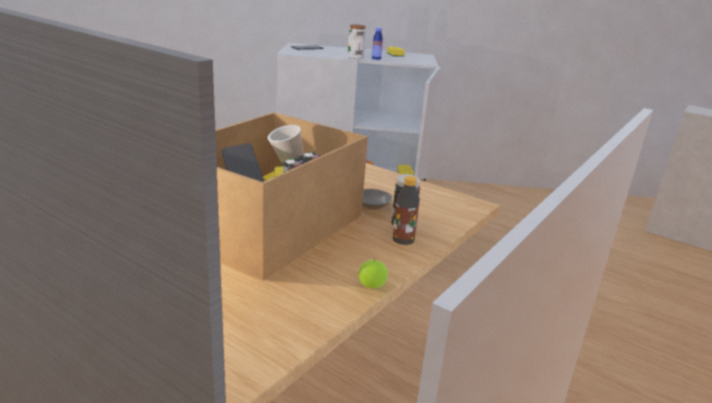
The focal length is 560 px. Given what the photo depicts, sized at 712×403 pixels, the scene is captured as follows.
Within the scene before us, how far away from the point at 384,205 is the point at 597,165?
26.16 inches

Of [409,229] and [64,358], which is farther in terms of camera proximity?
[409,229]

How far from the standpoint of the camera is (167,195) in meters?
0.67

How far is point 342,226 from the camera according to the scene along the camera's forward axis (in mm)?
1401

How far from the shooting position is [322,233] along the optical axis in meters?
1.32

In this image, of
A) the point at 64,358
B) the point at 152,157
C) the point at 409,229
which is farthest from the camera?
the point at 409,229

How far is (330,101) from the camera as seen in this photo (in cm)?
263.3

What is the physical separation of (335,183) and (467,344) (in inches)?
30.04

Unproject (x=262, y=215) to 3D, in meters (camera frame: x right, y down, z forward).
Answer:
(-0.184, 0.028, 1.096)

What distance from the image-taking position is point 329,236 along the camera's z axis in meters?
1.35

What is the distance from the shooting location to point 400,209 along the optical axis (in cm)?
131.1

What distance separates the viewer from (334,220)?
135.4cm

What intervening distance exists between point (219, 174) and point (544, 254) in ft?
2.15

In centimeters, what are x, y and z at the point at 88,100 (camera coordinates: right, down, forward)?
(-34.0, -12.8, 71.1)

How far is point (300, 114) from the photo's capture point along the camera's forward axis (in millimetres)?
2666

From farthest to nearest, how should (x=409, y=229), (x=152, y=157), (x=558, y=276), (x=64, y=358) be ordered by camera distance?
(x=409, y=229) > (x=64, y=358) > (x=558, y=276) > (x=152, y=157)

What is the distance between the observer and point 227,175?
43.79 inches

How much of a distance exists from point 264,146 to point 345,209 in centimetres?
30.9

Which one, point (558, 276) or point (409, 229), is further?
point (409, 229)

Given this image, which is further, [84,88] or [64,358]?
[64,358]

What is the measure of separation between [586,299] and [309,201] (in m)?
0.72

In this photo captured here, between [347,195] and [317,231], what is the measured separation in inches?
5.25

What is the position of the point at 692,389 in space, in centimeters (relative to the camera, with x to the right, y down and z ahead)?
(127.9, 71.4, 209.1)
